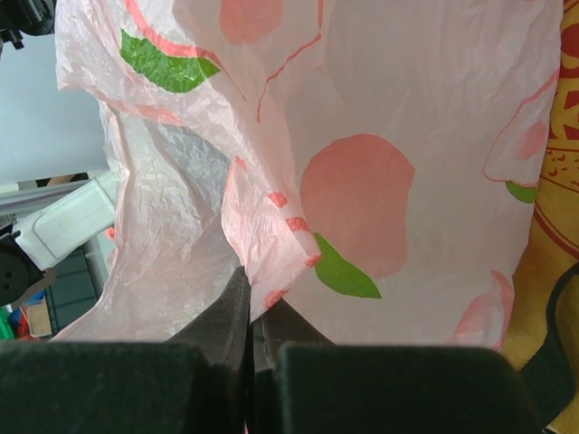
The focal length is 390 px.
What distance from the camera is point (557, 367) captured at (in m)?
0.262

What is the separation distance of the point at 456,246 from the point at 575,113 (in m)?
0.085

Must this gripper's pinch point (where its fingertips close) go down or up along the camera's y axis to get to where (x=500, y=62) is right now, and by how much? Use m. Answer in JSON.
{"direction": "up", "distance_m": 0.095}

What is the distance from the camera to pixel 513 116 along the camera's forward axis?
0.207 metres

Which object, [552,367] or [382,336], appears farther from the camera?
[552,367]

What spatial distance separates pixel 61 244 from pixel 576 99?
0.465 m

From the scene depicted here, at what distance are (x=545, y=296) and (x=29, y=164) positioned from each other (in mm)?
819

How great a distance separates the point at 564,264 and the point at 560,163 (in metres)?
0.063

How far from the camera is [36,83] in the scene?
0.630m

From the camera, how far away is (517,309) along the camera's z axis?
0.922 feet

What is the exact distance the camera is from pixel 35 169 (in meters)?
0.729

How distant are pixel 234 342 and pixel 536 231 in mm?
235

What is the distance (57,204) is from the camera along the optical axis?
425 mm

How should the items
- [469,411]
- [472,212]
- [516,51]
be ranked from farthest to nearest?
[472,212] → [516,51] → [469,411]

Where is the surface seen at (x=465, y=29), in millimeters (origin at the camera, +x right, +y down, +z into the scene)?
(82, -88, 190)

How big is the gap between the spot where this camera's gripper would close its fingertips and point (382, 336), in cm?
9.4

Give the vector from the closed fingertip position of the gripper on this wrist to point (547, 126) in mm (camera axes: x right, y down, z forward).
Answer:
(148, -68, 66)

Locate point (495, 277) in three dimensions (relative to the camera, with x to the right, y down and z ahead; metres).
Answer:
(0.116, 0.034, 0.231)

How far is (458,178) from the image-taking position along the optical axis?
0.211 m

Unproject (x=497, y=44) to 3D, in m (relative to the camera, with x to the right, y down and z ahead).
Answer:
(0.098, -0.082, 0.194)

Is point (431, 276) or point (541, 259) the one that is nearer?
point (431, 276)

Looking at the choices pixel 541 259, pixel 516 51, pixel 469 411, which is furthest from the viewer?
pixel 541 259

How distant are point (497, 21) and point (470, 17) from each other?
0.013m

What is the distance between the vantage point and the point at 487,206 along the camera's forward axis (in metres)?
0.222

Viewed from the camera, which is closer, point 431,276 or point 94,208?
point 431,276

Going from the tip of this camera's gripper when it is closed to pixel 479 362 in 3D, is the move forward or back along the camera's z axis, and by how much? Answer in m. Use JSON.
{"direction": "back", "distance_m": 0.114}

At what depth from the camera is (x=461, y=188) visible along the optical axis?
21.3 centimetres
